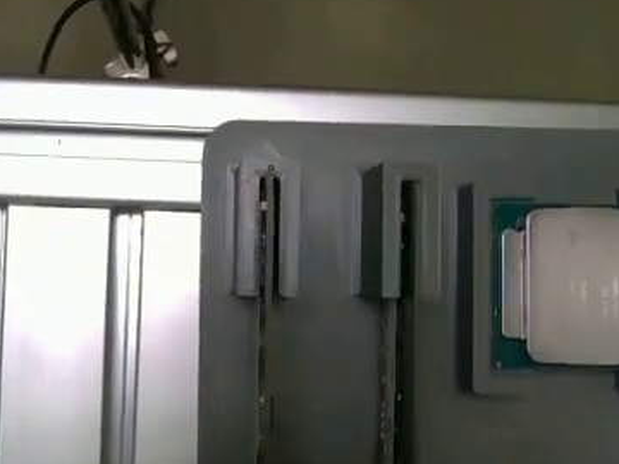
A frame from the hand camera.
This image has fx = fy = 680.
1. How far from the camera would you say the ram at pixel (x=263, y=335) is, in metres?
0.186 m
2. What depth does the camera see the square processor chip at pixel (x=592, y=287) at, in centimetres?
19.0 cm
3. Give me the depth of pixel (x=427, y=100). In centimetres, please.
20.7 cm
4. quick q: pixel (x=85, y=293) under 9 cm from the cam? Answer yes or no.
no
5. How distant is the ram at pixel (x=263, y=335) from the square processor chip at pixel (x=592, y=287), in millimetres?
88 mm
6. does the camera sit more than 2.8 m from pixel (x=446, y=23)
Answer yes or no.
no
